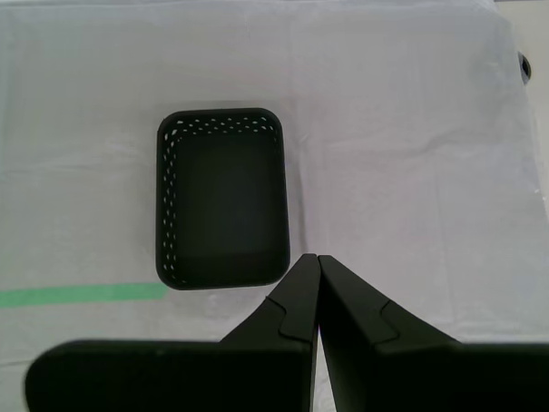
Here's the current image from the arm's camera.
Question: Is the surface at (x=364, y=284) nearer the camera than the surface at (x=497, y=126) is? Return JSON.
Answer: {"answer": true}

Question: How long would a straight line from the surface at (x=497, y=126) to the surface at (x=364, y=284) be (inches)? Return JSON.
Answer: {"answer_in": 18.3}

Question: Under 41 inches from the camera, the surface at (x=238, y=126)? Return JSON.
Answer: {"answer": true}

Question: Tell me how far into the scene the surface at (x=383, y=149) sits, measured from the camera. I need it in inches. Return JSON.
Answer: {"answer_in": 17.2}

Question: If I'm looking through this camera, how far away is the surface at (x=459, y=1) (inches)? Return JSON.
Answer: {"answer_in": 18.6}

